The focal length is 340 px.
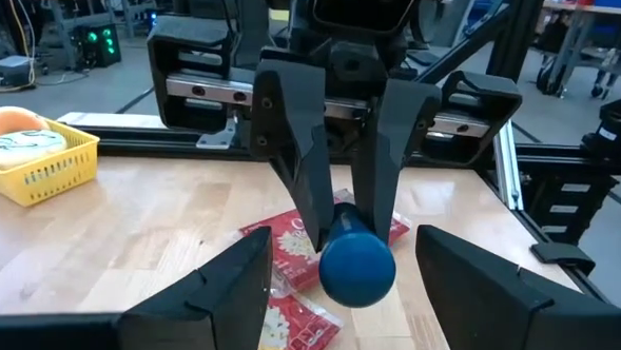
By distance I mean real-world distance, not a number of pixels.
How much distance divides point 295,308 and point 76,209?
0.30m

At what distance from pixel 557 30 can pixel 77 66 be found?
558.7 cm

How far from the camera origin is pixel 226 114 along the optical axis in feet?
0.62

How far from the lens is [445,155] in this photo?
8.14 inches

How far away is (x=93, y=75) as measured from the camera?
3950 millimetres

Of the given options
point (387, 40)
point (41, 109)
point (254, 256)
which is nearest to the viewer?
point (254, 256)

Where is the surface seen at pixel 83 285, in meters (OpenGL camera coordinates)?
(-0.206, -0.100, -0.307)

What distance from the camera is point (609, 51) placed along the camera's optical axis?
351.1 centimetres

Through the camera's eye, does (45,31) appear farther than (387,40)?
Yes

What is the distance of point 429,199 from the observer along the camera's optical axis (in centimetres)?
46.1

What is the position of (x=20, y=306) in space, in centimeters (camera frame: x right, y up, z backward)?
(-24.5, -11.1, -28.5)

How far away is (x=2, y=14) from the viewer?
3.54 m

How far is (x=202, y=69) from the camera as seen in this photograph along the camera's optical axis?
16.9cm

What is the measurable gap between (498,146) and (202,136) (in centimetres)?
44.7

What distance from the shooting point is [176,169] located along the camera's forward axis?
0.50 meters

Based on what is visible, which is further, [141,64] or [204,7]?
[141,64]

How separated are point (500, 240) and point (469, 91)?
0.914 ft

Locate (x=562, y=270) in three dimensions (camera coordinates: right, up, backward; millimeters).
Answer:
(263, -100, -352)

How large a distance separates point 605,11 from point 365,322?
4.36m

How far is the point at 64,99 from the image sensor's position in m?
3.20

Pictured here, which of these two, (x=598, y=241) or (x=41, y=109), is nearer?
(x=598, y=241)

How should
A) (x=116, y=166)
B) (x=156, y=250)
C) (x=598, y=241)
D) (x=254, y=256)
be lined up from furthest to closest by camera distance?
(x=598, y=241) > (x=116, y=166) > (x=156, y=250) > (x=254, y=256)

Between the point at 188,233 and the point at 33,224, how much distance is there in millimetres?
173
